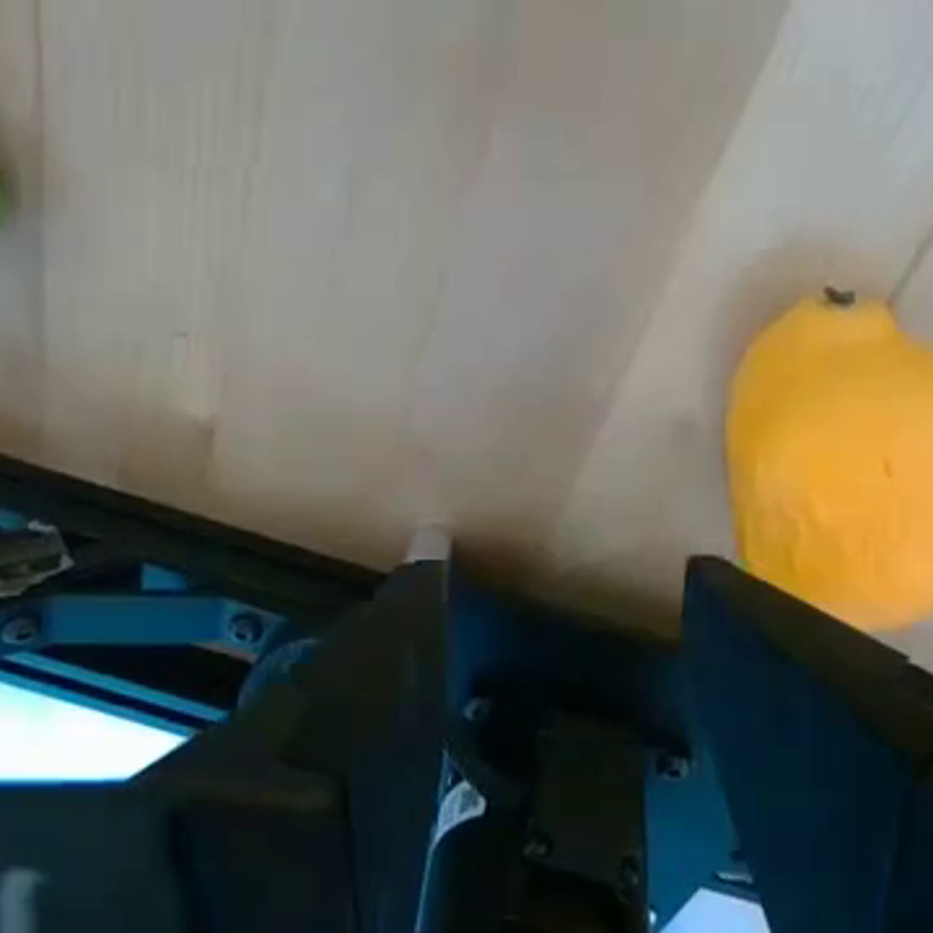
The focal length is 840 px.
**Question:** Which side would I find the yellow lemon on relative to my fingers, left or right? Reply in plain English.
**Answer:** Confirmed: right.

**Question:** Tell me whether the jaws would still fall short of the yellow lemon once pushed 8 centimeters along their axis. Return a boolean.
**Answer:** False

